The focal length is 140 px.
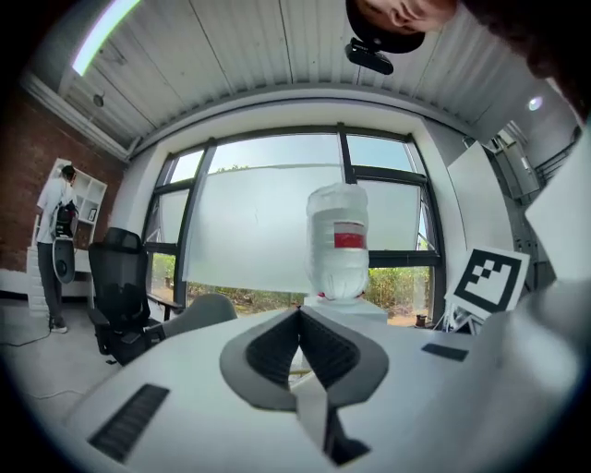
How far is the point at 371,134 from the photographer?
1.31 meters

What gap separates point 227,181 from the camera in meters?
1.42

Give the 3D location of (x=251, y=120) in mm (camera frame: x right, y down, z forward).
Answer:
(-519, -1380, 1310)

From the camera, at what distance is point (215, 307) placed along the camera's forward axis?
709 mm

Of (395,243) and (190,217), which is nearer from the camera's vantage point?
(395,243)

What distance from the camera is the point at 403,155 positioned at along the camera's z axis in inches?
50.56

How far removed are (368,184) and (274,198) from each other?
936 mm

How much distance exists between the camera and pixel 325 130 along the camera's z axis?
1.38 m

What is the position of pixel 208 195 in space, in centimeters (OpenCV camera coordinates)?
(-101.1, -49.3, 141.8)

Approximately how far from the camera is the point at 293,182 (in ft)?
4.30

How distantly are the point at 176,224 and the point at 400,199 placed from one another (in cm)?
259.9

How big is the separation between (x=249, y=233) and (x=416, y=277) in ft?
5.43

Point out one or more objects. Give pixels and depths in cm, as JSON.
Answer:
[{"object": "large bottle", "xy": [337, 241], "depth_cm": 49.6}]

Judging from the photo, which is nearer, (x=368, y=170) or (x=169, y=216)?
(x=368, y=170)

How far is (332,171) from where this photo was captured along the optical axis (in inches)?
50.63

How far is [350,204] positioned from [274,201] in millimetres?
907

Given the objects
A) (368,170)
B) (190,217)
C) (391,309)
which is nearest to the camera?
(391,309)

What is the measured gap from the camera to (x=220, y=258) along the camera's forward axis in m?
1.26
